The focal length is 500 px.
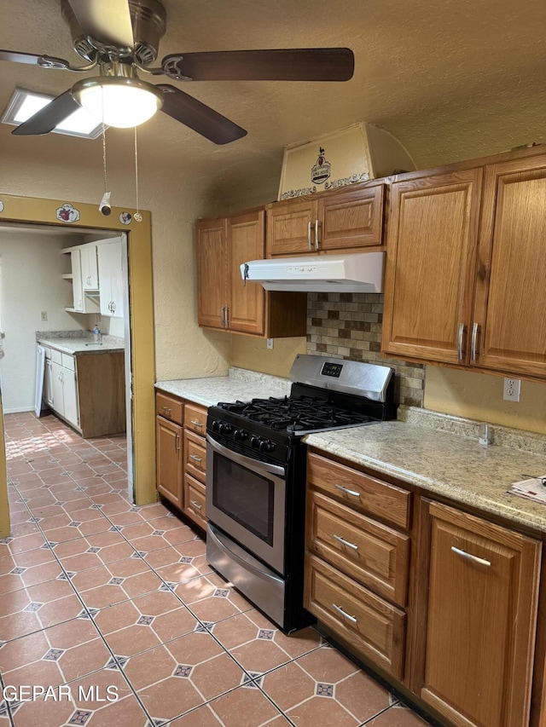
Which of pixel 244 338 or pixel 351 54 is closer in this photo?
pixel 351 54

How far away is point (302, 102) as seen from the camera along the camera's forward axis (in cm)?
216

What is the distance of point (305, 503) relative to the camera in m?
2.28

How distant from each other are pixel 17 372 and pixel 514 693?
6.34 m

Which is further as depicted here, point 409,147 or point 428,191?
point 409,147

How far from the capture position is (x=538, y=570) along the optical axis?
4.67 ft

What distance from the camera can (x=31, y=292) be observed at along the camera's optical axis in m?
6.33

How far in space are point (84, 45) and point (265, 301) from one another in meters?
1.76

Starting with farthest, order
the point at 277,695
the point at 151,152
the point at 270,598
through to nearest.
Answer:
the point at 151,152 > the point at 270,598 > the point at 277,695

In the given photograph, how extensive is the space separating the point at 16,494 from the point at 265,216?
2829mm

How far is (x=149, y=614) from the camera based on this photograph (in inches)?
96.1

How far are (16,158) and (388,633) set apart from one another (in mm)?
3101

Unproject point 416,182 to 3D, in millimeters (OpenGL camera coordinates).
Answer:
(591, 744, -2076)

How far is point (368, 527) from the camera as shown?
6.42 ft

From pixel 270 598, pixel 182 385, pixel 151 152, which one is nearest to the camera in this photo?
pixel 270 598

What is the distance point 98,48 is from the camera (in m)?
1.30

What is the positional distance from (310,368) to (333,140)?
49.6 inches

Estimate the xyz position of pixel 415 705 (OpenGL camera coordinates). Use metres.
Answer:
(0.54, -1.30, -1.92)

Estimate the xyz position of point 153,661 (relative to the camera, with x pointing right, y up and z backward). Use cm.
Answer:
(-50, -125, -212)

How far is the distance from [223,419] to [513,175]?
1.72 metres

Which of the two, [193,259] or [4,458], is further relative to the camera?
[193,259]

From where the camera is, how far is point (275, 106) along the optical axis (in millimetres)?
2215

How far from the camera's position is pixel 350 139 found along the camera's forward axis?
2.42 meters
